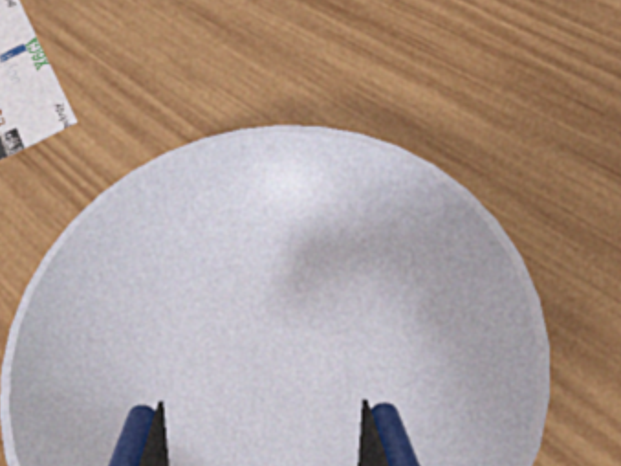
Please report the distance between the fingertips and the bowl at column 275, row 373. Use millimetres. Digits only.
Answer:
68
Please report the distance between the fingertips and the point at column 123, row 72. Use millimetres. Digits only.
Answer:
219
